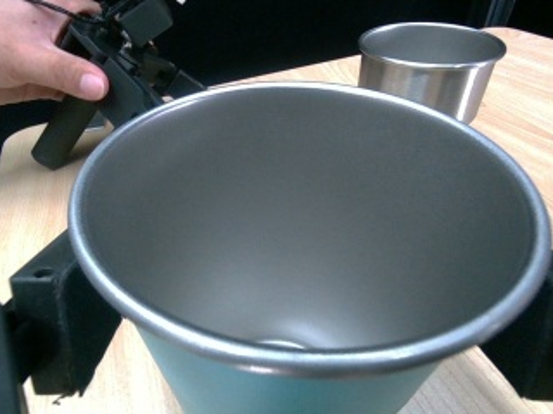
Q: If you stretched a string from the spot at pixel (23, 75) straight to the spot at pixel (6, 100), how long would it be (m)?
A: About 0.047 metres apart.
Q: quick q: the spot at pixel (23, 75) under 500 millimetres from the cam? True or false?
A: True.
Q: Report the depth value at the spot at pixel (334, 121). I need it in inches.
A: Roughly 4.5 inches.
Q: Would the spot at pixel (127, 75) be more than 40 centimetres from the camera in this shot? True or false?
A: False.
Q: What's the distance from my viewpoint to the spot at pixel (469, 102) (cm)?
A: The camera is 21.2 centimetres from the spot at pixel (469, 102).
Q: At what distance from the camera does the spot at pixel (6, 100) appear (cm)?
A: I'd estimate 23.5 centimetres.
